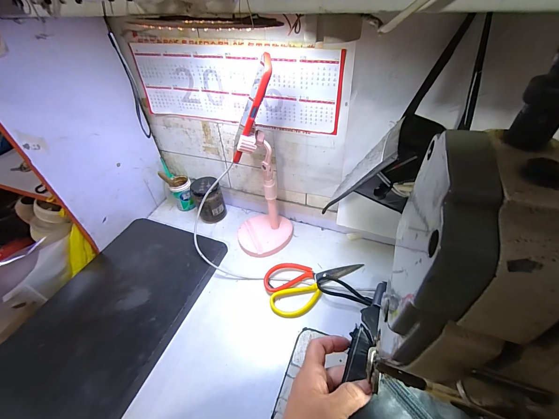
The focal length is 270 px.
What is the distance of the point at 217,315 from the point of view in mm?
500

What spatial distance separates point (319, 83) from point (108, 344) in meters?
0.556

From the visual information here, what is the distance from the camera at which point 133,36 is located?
1.688 feet

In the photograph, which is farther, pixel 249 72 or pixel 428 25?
pixel 249 72

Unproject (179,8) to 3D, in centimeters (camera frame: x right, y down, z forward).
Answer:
(-9.8, -19.8, 26.1)

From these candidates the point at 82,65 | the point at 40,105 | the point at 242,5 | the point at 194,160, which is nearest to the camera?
the point at 242,5

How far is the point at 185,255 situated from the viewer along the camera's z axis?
0.571 m

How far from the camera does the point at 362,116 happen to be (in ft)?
1.461

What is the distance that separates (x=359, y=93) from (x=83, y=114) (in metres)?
0.506

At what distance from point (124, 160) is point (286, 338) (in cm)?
51.5

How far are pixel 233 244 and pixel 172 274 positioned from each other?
0.145 meters

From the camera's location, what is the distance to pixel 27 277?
19.69 inches

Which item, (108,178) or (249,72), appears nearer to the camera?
(249,72)

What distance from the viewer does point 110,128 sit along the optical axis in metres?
0.559

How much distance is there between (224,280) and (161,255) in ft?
0.491

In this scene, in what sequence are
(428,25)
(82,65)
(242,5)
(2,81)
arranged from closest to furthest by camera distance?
(242,5), (428,25), (2,81), (82,65)

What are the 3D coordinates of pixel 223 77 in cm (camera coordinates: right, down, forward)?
(-10.4, -24.9, 49.9)

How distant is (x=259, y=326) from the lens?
480 mm

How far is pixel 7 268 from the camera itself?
47.2 centimetres

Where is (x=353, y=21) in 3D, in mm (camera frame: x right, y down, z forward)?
(73, -185, 261)

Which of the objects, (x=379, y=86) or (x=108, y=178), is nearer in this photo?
(x=379, y=86)

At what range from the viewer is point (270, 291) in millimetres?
522
